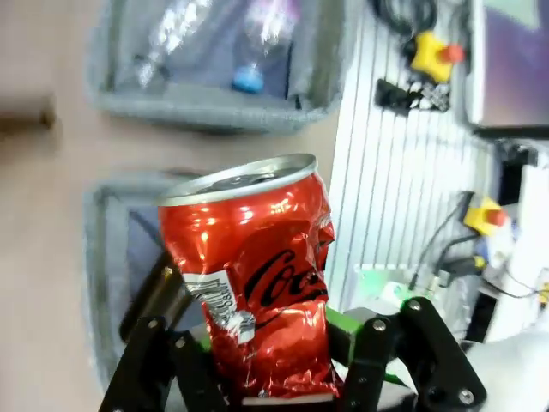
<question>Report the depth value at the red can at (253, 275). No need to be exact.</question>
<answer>Approx. 10 cm</answer>
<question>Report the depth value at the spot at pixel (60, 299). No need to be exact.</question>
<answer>Approx. 31 cm</answer>
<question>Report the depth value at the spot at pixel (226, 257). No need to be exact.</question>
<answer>Approx. 10 cm</answer>
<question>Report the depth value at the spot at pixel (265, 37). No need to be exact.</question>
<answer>Approx. 30 cm</answer>
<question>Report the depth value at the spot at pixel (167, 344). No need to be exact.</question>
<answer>Approx. 11 cm</answer>
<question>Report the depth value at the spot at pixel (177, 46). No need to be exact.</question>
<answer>Approx. 30 cm</answer>
